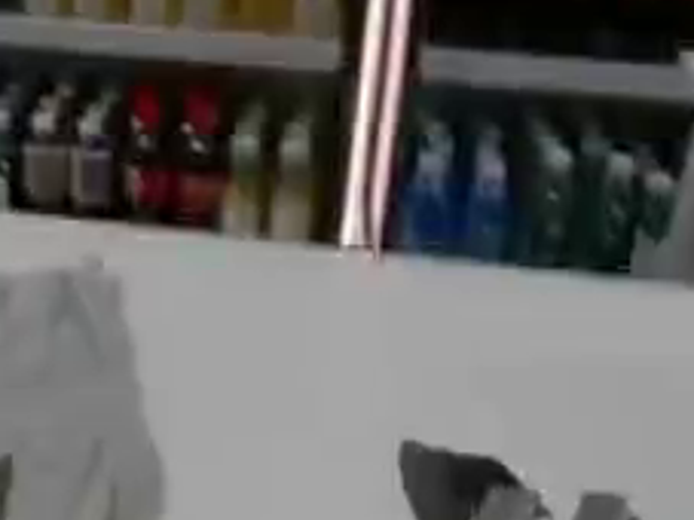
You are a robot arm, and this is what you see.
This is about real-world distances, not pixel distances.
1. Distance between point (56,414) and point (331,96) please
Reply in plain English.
Approximately 1.11 m.
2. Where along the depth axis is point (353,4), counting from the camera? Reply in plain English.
The depth is 1.28 m.
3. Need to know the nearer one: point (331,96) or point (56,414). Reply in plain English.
Point (56,414) is the nearer one.
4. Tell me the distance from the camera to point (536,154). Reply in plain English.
Point (536,154) sits about 1.41 m away.
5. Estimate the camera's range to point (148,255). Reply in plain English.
I'd estimate 0.60 m.
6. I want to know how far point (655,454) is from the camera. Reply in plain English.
Point (655,454) sits about 0.49 m away.
